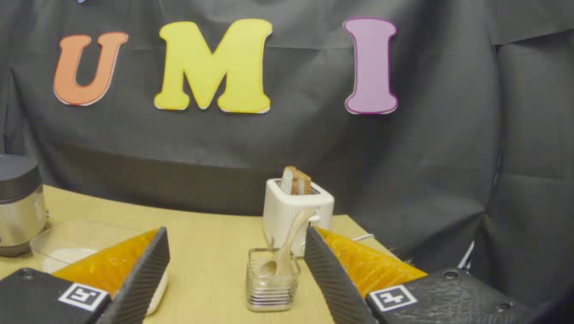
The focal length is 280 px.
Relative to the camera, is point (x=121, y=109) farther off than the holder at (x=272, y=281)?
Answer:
yes
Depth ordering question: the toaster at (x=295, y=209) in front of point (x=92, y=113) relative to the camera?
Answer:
yes
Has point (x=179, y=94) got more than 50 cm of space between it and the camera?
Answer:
yes
